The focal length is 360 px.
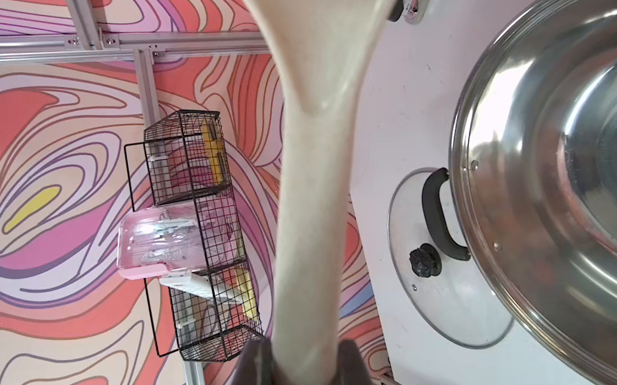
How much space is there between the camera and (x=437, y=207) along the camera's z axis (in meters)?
0.378

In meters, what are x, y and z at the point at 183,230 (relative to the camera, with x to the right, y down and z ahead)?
(-0.207, 0.056, 0.597)

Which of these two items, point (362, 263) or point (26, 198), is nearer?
point (26, 198)

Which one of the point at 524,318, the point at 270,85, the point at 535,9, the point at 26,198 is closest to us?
the point at 535,9

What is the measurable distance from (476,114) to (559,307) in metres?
0.169

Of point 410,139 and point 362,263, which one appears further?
point 362,263

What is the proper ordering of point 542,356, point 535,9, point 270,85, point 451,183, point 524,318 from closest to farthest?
point 535,9 → point 524,318 → point 451,183 → point 542,356 → point 270,85

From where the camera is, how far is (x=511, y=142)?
1.147 feet

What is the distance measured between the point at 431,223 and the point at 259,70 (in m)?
0.550

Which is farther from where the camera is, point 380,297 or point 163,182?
point 380,297

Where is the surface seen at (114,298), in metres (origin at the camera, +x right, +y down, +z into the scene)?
(-0.339, 0.169, 0.637)

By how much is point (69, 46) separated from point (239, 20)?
12.44 inches

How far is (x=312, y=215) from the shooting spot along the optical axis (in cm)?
7.4

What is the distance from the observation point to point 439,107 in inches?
19.49

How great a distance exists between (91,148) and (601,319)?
0.748 m

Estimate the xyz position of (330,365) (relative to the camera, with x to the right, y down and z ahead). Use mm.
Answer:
(5, 34, 79)

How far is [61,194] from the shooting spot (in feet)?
2.052

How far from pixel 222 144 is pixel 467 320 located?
17.95 inches

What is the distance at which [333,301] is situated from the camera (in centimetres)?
7.9

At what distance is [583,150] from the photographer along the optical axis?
34.1cm

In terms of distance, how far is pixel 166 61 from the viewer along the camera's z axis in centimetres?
71.3

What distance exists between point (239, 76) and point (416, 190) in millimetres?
445

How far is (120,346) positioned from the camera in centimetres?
63.2
